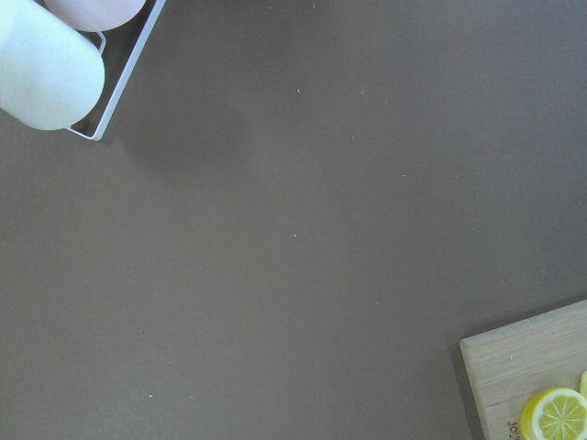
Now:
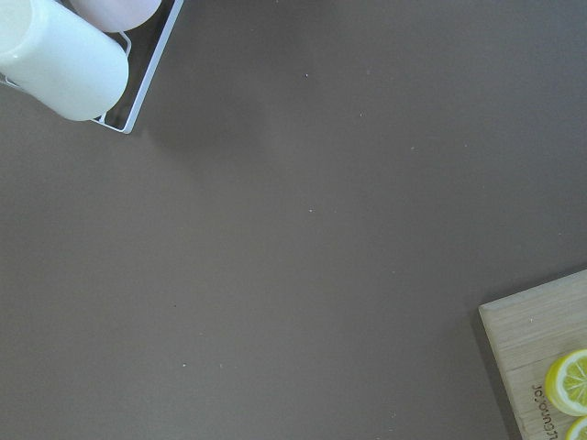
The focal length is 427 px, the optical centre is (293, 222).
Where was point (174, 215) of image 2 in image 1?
[146, 233]
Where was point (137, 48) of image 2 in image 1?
[113, 43]
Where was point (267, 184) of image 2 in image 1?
[250, 205]
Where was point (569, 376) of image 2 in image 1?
[544, 414]
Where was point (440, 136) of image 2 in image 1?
[432, 165]
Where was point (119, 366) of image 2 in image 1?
[77, 394]
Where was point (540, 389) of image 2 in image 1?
[515, 425]
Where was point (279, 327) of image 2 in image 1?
[255, 357]
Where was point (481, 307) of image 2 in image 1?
[462, 342]
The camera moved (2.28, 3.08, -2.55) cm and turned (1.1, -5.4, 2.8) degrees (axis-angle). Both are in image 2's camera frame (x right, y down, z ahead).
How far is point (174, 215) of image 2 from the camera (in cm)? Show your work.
Match in image 1: (146, 233)
Lens distortion: small
Corrected for the turn = (146, 233) rotated by (-1.1, 5.4, -2.8) degrees = (190, 247)
Parallax in y = 247 - 215 = 32 px
Pixels from centre = 247 - 222 = 25 px
Depth = (focal length · move down - pixels from centre · move ahead) / parallax = (427 · 3.08 - 25 · (-2.55)) / 32 = (1315.16 - (-63.75)) / 32 = 1378.91 / 32 = 43.1 cm
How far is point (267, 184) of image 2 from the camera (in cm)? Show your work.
Match in image 1: (250, 205)
Lens distortion: small
Corrected for the turn = (250, 205) rotated by (-1.1, 5.4, -2.8) degrees = (290, 214)
Parallax in y = 214 - 184 = 30 px
Pixels from centre = 214 - 222 = -8 px
Depth = (focal length · move down - pixels from centre · move ahead) / parallax = (427 · 3.08 - (-8) · (-2.55)) / 30 = (1315.16 - 20.4) / 30 = 1294.76 / 30 = 43.2 cm
